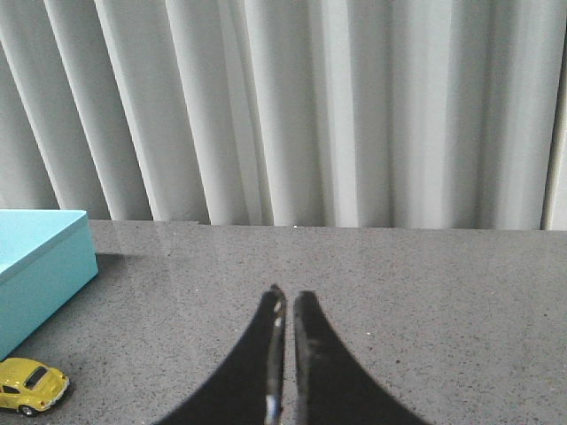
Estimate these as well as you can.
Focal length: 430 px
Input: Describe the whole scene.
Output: A mostly empty grey surface stretches back to a pale, vertically pleated backdrop. A small yellow toy car sits at the lower left, near a light teal box that is partly out of view. A dark, blurry shape appears at the bottom centre, close to the camera.
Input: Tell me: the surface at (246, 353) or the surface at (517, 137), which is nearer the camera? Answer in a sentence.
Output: Pretty sure it's the surface at (246, 353).
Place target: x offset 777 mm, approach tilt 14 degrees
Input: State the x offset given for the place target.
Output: The x offset for the place target is 777 mm.
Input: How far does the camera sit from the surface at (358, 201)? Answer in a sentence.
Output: It's 69.3 cm away.
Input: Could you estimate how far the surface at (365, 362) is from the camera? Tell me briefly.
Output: Looks like 45.2 cm.
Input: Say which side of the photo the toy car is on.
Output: The toy car is on the left side.
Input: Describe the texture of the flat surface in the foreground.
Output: Finely speckled
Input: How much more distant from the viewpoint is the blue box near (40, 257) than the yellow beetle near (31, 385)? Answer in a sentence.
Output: Depth difference is 12.8 cm.
